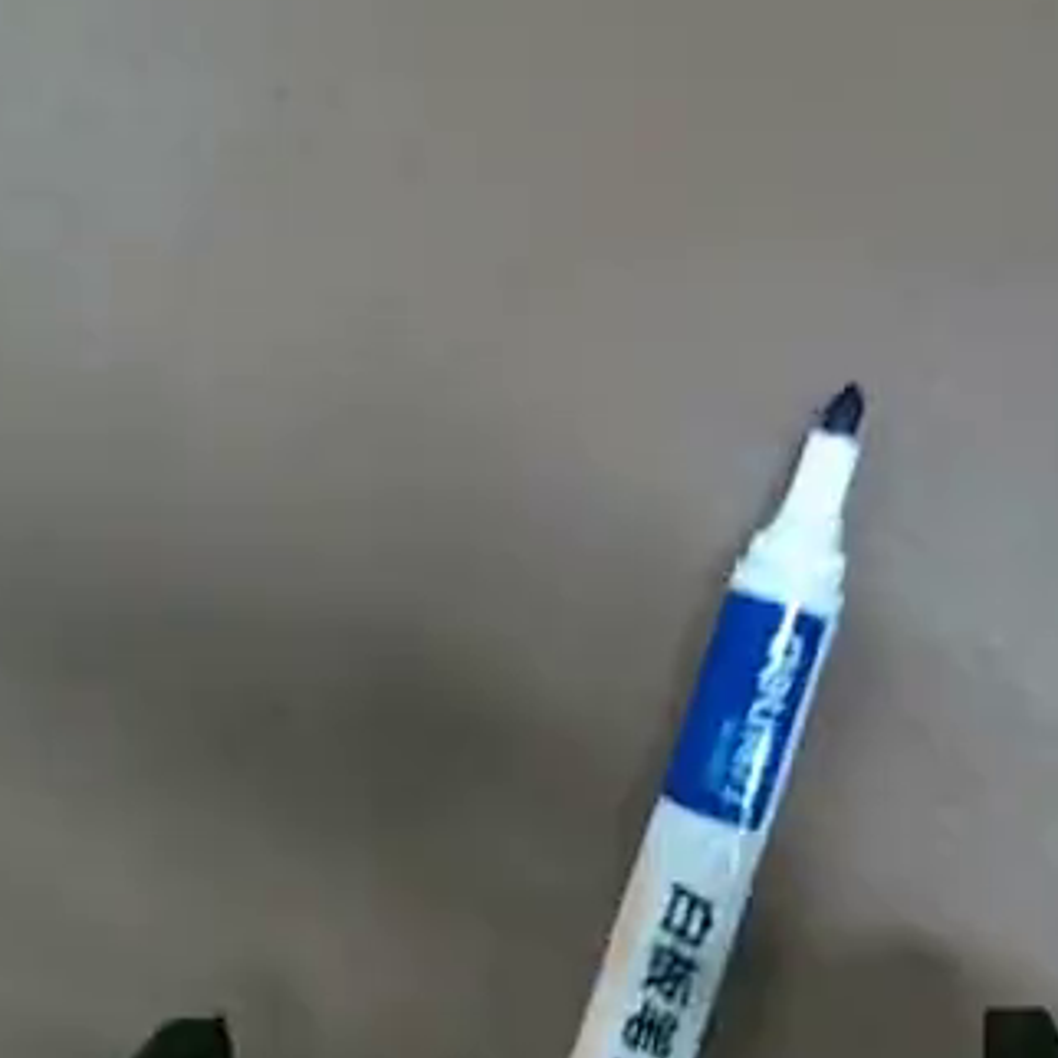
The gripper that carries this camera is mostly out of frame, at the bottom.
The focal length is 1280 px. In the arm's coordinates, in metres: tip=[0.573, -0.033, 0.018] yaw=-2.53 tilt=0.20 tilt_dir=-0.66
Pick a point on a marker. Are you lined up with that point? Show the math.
Marker: at (691, 885)
Going straight down, the gripper lands at: (622, 1020)
Gap right in the picture ≈ 0.009 m
Gap up in the picture ≈ 0.017 m
Picture right, in the arm's axes = (cos(yaw), sin(yaw)) = (cos(-2.53), sin(-2.53)) = (-0.819, -0.574)
Picture up, in the arm's axes = (-sin(yaw), cos(yaw)) = (0.574, -0.819)
Move = gap right * picture right + gap up * picture up = 0.009 * (-0.819, -0.574) + 0.017 * (0.574, -0.819) = (0.002, -0.019) m
Target = tip + move = (0.573, -0.033) + (0.002, -0.019) = (0.575, -0.052) m
Length of the move = sqrt(0.002^2 + (-0.019)^2) = 0.019 m
Lined up (within 0.02 m)? 0.019 < 0.02, so yes
